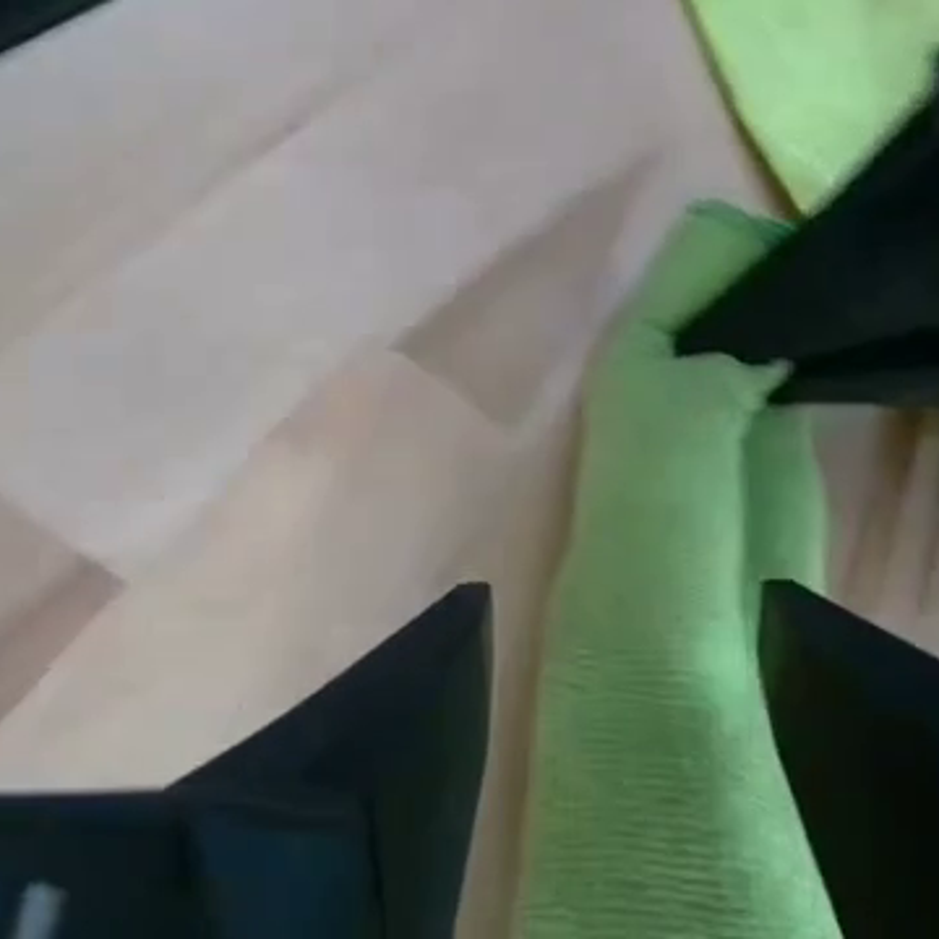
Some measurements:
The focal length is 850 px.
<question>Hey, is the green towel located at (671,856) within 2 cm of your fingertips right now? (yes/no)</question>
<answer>no</answer>
